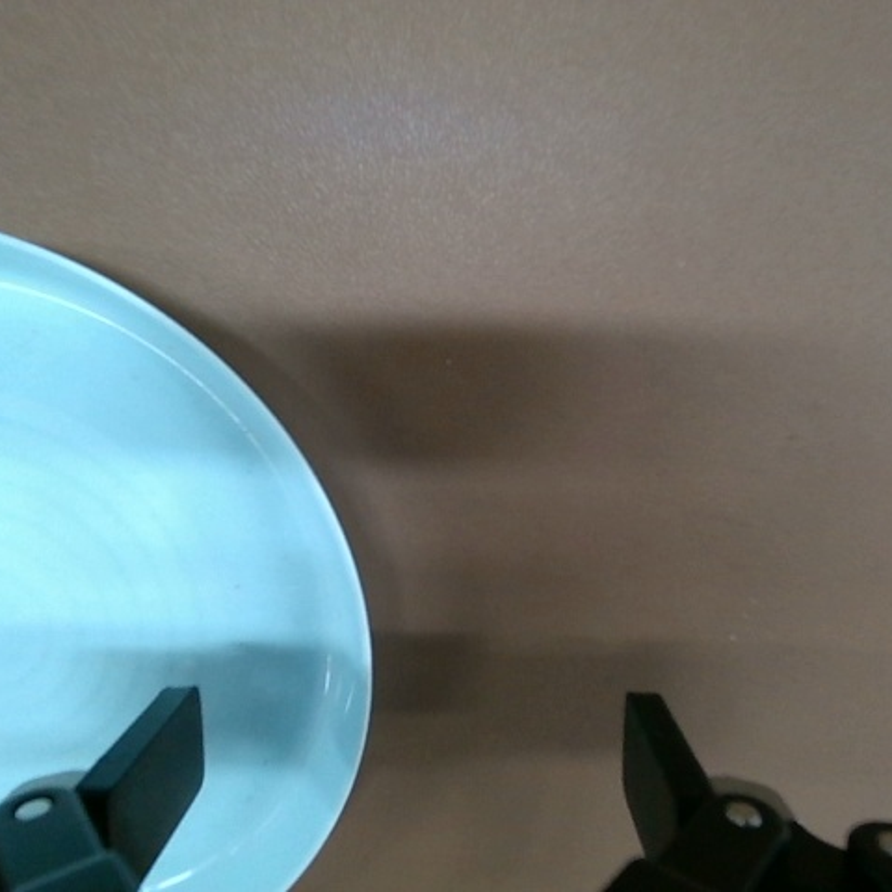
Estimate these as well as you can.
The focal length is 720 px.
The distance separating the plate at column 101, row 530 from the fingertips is 8.2 cm.
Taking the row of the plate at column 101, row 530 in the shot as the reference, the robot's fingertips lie below it.
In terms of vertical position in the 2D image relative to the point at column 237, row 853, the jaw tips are further up.
